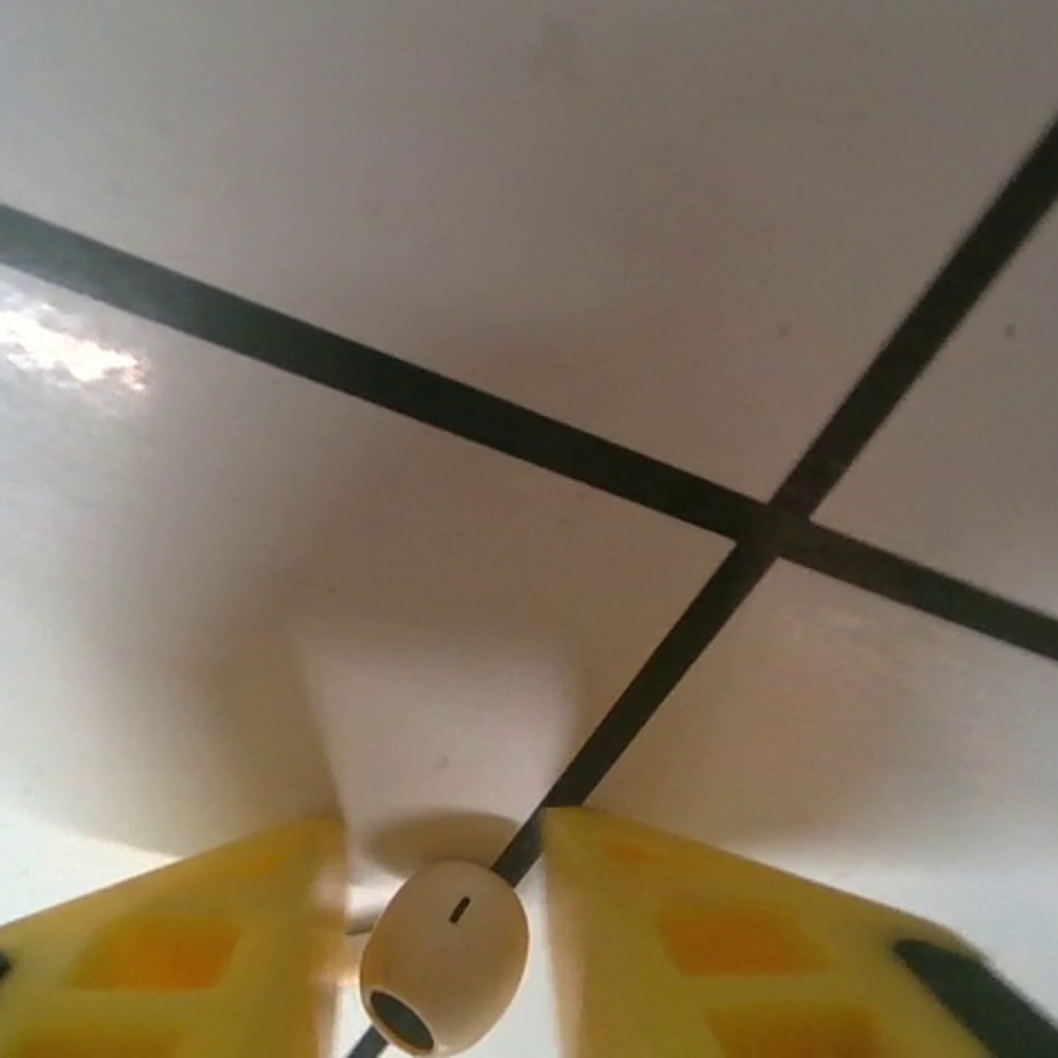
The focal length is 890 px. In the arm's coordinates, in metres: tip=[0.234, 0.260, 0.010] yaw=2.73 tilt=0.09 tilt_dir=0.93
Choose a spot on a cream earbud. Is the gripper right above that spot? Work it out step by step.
Cream earbud: pixel (446, 956)
Going straight down, the gripper lands at: (441, 856)
Gap right in the picture ~ 0.001 m
Gap up in the picture ~ -0.002 m
Picture right, in the arm's axes = (cos(yaw), sin(yaw)) = (cos(2.73), sin(2.73)) = (-0.916, 0.400)
Picture up, in the arm's axes = (-sin(yaw), cos(yaw)) = (-0.400, -0.916)
Move = gap right * picture right + gap up * picture up = 0.001 * (-0.916, 0.400) + (-0.002) * (-0.400, -0.916) = (0.000, 0.002) m
New position = tip + move = (0.234, 0.260) + (0.000, 0.002) = (0.234, 0.262) m
Length of the move = sqrt(0.000**2 + 0.002**2) = 0.002 m
Lined up (within 0.02 m)? 0.002 < 0.02, so yes
